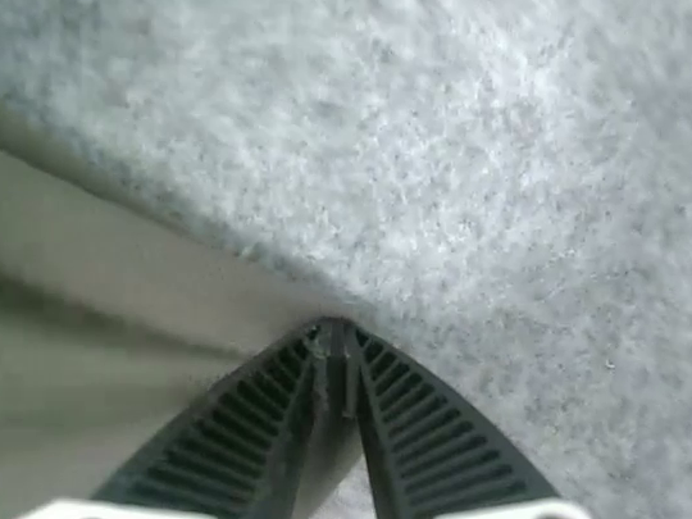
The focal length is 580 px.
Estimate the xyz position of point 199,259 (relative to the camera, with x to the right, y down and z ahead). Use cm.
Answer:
(-2.9, 0.0, 11.6)

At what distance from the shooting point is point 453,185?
4.70 inches

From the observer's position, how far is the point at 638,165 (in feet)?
0.398

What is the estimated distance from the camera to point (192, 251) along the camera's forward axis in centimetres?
11.6

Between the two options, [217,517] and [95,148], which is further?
[95,148]

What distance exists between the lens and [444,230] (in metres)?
0.121

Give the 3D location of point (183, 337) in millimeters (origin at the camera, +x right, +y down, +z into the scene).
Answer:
(-32, 16, 119)

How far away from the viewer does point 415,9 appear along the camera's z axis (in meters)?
0.113

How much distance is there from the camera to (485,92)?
11.6 centimetres

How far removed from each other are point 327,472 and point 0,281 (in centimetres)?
7.4

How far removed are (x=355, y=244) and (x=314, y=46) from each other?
4.0 centimetres

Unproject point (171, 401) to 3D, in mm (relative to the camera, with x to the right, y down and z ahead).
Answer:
(-36, 29, 123)

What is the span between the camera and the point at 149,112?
0.113 meters

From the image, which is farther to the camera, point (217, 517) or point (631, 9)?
point (631, 9)

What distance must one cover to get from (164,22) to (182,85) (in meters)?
0.012

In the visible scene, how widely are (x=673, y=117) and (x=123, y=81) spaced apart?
0.113 m

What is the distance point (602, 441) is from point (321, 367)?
7.0cm

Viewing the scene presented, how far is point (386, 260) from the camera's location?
12.1 centimetres

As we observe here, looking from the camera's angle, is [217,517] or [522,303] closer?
[217,517]

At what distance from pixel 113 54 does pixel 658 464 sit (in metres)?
0.149

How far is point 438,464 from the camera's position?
89mm
